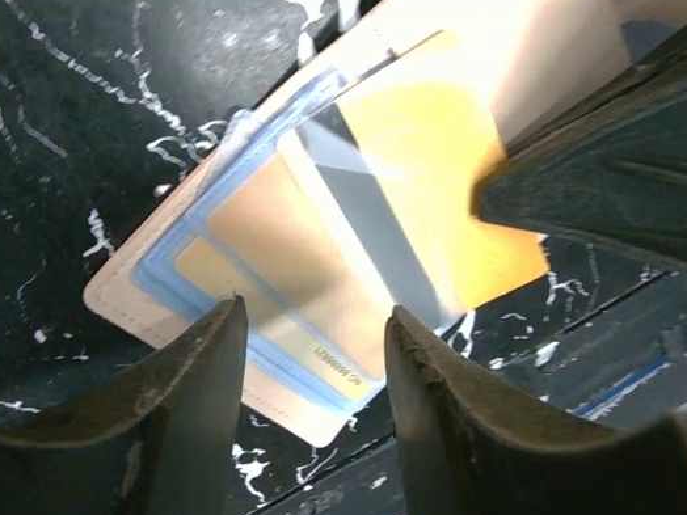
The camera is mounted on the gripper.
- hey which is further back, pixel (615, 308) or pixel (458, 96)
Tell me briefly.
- Pixel (615, 308), by depth.
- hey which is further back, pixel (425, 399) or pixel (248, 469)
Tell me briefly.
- Pixel (248, 469), by depth.
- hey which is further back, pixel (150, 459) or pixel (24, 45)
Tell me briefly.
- Pixel (24, 45), by depth.
